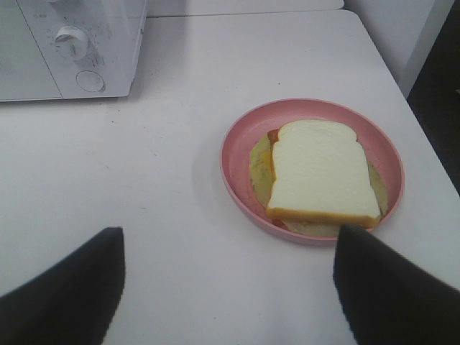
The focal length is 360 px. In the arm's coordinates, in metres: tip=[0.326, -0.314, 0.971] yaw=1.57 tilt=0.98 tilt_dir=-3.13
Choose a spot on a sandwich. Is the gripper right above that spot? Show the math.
Sandwich: pixel (322, 172)
Spot straight below the gripper: below the image
Error right in the image: about 0.101 m
Error up in the image: about 0.162 m
Image right, in the arm's axes = (cos(yaw), sin(yaw)) = (cos(1.57), sin(1.57)) = (0.001, 1.000)
Image up, in the arm's axes = (-sin(yaw), cos(yaw)) = (-1.000, 0.001)
Move = error right * image right + error up * image up = 0.101 * (0.001, 1.000) + 0.162 * (-1.000, 0.001) = (-0.162, 0.101) m
Target = tip + move = (0.326, -0.314) + (-0.162, 0.101) = (0.164, -0.213) m
Distance to move = sqrt((-0.162)^2 + 0.101^2) = 0.191 m
Lined up (within 0.02 m)? 0.191 >= 0.02, so no
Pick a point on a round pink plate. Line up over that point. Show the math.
Round pink plate: pixel (237, 154)
Spot straight below the gripper: below the image
Error right in the image: about 0.014 m
Error up in the image: about 0.222 m
Image right, in the arm's axes = (cos(yaw), sin(yaw)) = (cos(1.57), sin(1.57)) = (0.001, 1.000)
Image up, in the arm's axes = (-sin(yaw), cos(yaw)) = (-1.000, 0.001)
Move = error right * image right + error up * image up = 0.014 * (0.001, 1.000) + 0.222 * (-1.000, 0.001) = (-0.222, 0.014) m
Target = tip + move = (0.326, -0.314) + (-0.222, 0.014) = (0.104, -0.300) m
Distance to move = sqrt((-0.222)^2 + 0.014^2) = 0.222 m
Lined up to begin with (within 0.02 m)? 0.222 >= 0.02, so no
